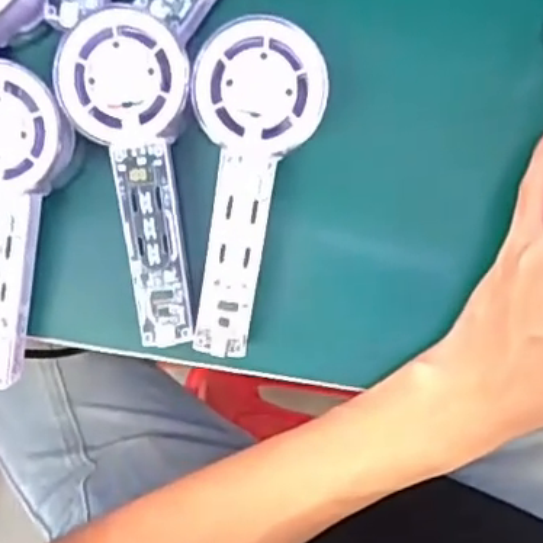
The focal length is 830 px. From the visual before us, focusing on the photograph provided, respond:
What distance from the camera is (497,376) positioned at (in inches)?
14.94

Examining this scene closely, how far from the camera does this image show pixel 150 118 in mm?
375

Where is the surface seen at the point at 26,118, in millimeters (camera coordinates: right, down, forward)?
(-107, -66, 369)

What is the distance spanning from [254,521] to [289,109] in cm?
19.0

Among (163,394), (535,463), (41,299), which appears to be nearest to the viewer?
(41,299)

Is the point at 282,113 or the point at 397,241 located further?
the point at 397,241

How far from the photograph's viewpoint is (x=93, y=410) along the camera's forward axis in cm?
60.2

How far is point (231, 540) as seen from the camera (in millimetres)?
380

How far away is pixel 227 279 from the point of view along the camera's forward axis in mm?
389

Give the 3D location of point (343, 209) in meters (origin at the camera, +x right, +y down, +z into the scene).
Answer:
(0.039, -0.033, 0.465)

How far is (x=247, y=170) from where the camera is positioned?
14.94 inches

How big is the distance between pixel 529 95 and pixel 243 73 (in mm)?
171

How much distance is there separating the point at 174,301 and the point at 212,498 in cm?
9.8

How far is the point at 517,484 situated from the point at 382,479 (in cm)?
22.8

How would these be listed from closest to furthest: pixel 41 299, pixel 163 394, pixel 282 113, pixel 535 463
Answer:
pixel 282 113
pixel 41 299
pixel 535 463
pixel 163 394

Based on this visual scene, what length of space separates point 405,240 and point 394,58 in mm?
96

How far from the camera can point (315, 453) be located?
1.292ft

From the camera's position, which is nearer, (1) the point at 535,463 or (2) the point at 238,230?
(2) the point at 238,230

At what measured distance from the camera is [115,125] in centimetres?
37.6

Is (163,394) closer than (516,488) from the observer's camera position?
No

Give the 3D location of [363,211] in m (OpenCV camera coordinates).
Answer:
(0.051, -0.032, 0.466)

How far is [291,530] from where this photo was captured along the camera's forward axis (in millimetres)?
384

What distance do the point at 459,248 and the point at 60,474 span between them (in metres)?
0.328
